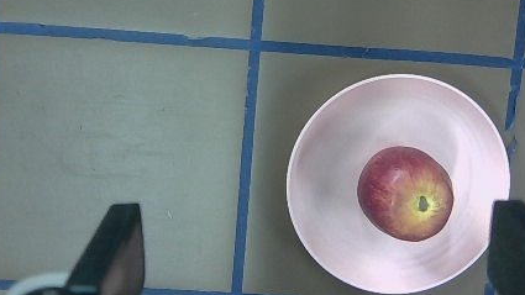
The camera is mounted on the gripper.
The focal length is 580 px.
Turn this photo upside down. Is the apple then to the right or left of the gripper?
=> Left
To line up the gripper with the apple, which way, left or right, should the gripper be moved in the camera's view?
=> Right
